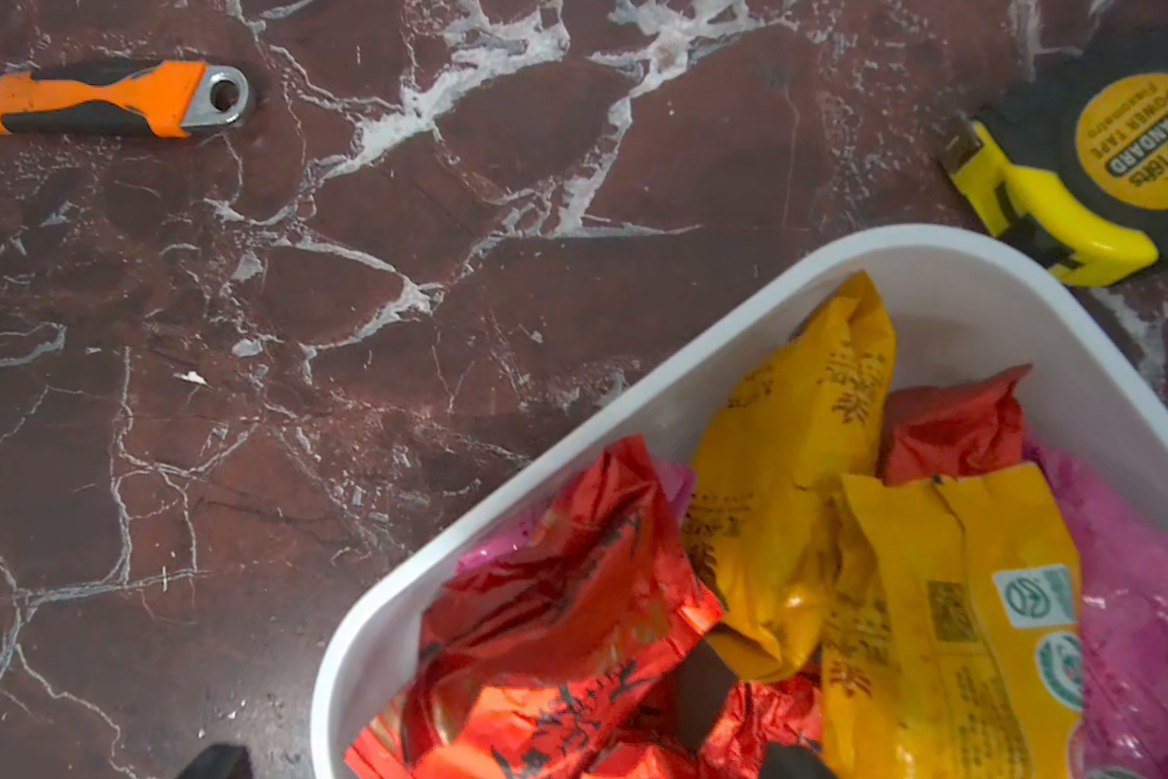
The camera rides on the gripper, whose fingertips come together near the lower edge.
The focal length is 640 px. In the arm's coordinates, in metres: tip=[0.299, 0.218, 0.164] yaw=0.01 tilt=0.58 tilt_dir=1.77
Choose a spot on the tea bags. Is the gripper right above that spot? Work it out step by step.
Tea bags: at (592, 668)
Spot straight below the gripper: (539, 646)
Error right in the picture ≈ 0.014 m
Error up in the picture ≈ -0.006 m
Picture right, in the arm's axes = (cos(yaw), sin(yaw)) = (cos(0.01), sin(0.01)) = (1.000, 0.010)
Picture up, in the arm's axes = (-sin(yaw), cos(yaw)) = (-0.010, 1.000)
Move = error right * picture right + error up * picture up = 0.014 * (1.000, 0.010) + (-0.006) * (-0.010, 1.000) = (0.014, -0.006) m
Target = tip + move = (0.299, 0.218) + (0.014, -0.006) = (0.313, 0.212) m
Length of the move = sqrt(0.014^2 + (-0.006)^2) = 0.015 m
Lined up (within 0.02 m)? 0.015 < 0.02, so yes
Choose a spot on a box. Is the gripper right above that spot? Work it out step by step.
Box: at (913, 245)
Spot straight below the gripper: (539, 646)
Error right in the picture ≈ 0.101 m
Error up in the picture ≈ 0.102 m
Picture right, in the arm's axes = (cos(yaw), sin(yaw)) = (cos(0.01), sin(0.01)) = (1.000, 0.010)
Picture up, in the arm's axes = (-sin(yaw), cos(yaw)) = (-0.010, 1.000)
Move = error right * picture right + error up * picture up = 0.101 * (1.000, 0.010) + 0.102 * (-0.010, 1.000) = (0.100, 0.103) m
Target = tip + move = (0.299, 0.218) + (0.100, 0.103) = (0.399, 0.321) m
Length of the move = sqrt(0.100^2 + 0.103^2) = 0.144 m
Lined up (within 0.02 m)? 0.144 >= 0.02, so no
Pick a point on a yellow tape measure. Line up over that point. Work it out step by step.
Yellow tape measure: at (1119, 149)
Spot straight below the gripper: (539, 646)
Error right in the picture ≈ 0.175 m
Error up in the picture ≈ 0.137 m
Picture right, in the arm's axes = (cos(yaw), sin(yaw)) = (cos(0.01), sin(0.01)) = (1.000, 0.010)
Picture up, in the arm's axes = (-sin(yaw), cos(yaw)) = (-0.010, 1.000)
Move = error right * picture right + error up * picture up = 0.175 * (1.000, 0.010) + 0.137 * (-0.010, 1.000) = (0.174, 0.139) m
Target = tip + move = (0.299, 0.218) + (0.174, 0.139) = (0.473, 0.357) m
Length of the move = sqrt(0.174^2 + 0.139^2) = 0.223 m
Lined up to begin with (within 0.02 m)? 0.223 >= 0.02, so no
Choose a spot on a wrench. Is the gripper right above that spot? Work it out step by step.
Wrench: at (40, 100)
Spot straight below the gripper: (539, 646)
Error right in the picture ≈ -0.215 m
Error up in the picture ≈ 0.188 m
Picture right, in the arm's axes = (cos(yaw), sin(yaw)) = (cos(0.01), sin(0.01)) = (1.000, 0.010)
Picture up, in the arm's axes = (-sin(yaw), cos(yaw)) = (-0.010, 1.000)
Move = error right * picture right + error up * picture up = -0.215 * (1.000, 0.010) + 0.188 * (-0.010, 1.000) = (-0.217, 0.186) m
Target = tip + move = (0.299, 0.218) + (-0.217, 0.186) = (0.082, 0.404) m
Length of the move = sqrt((-0.217)^2 + 0.186^2) = 0.286 m
Lined up (within 0.02 m)? 0.286 >= 0.02, so no
